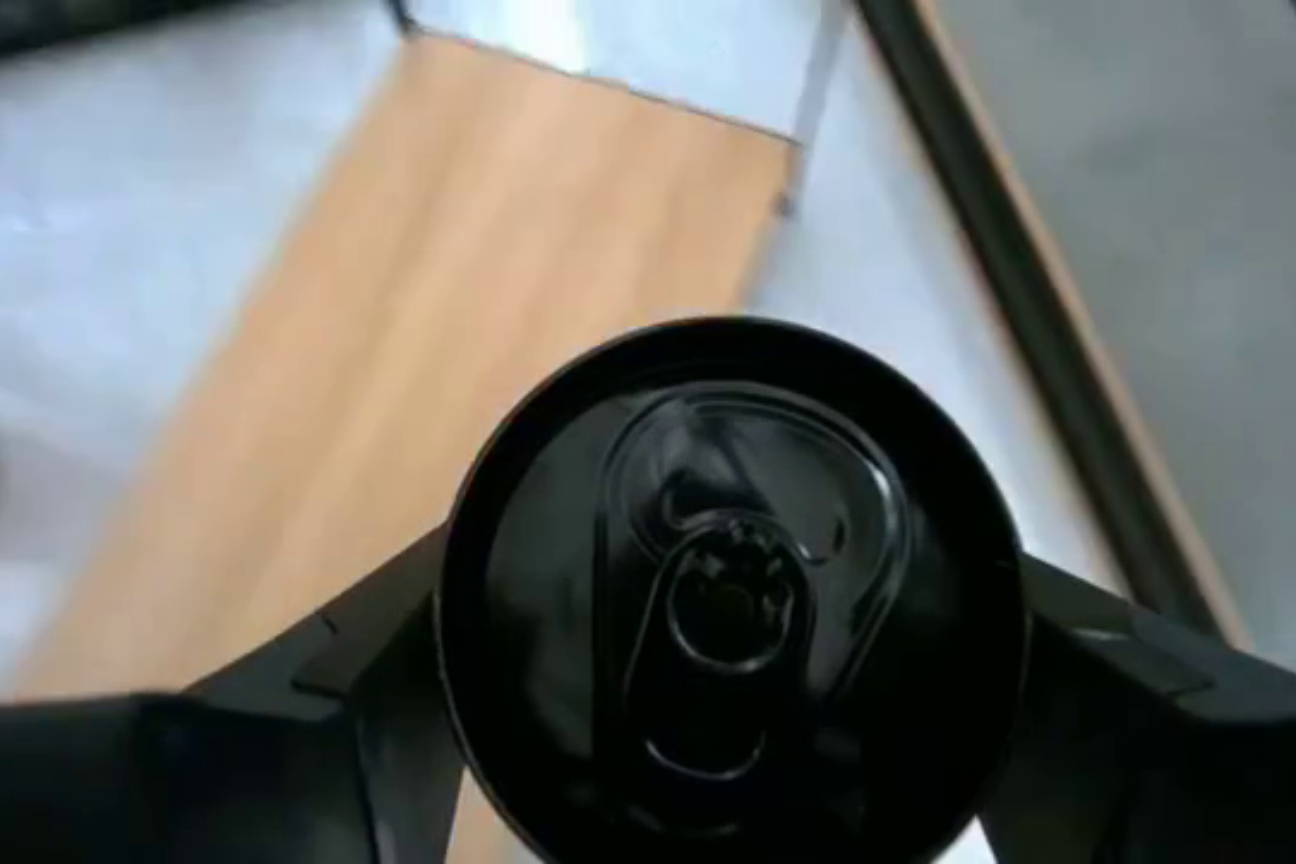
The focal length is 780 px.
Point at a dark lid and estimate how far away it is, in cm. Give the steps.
Pixel: (733, 625)
Opposite edges: (440, 590), (1018, 590)
Span in pixels = 1018 − 440 = 578 px
Real span ≈ 6.0 cm
Depth = focal length × real span / span in pixels = 780 × 6.0 / 578 = 8.1 cm
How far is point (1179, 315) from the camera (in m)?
1.037
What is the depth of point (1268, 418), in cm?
97.8
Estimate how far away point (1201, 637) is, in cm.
6.8
